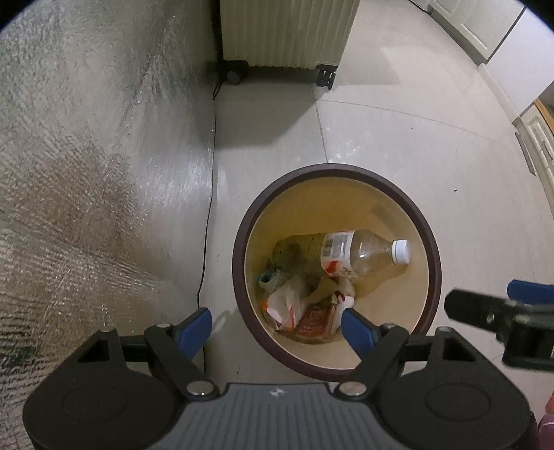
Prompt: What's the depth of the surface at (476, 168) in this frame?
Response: The depth is 659 millimeters.

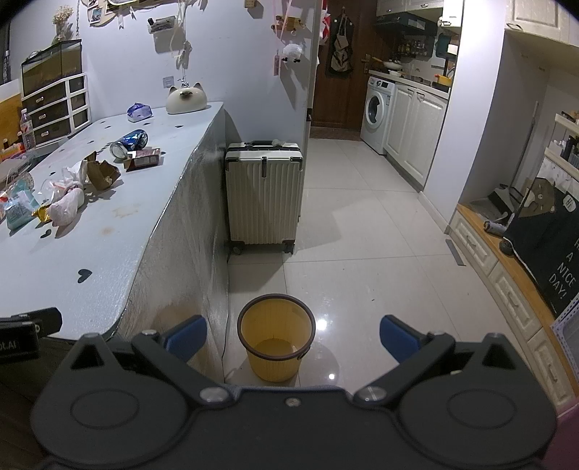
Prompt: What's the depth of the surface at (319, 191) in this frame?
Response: The depth is 1990 millimeters.

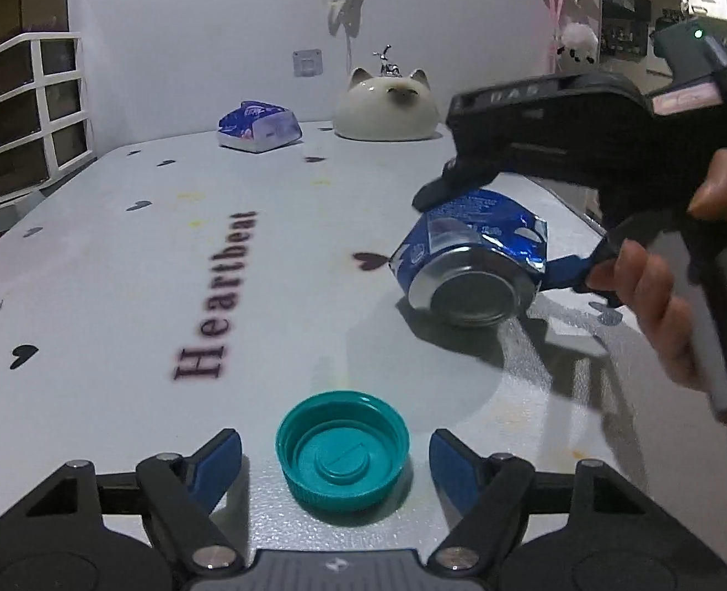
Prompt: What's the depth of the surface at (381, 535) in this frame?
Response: The depth is 129 millimeters.

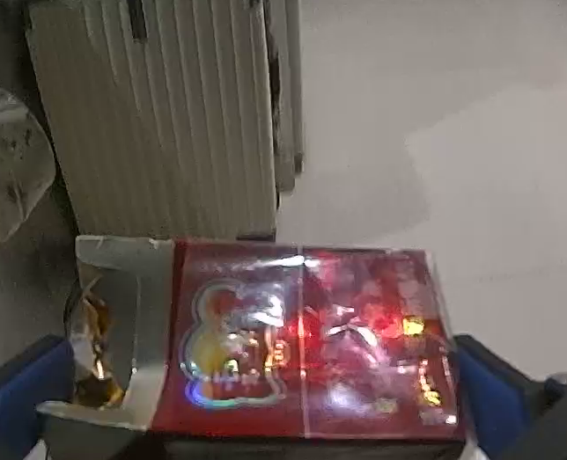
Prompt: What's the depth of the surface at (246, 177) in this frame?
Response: The depth is 1030 millimeters.

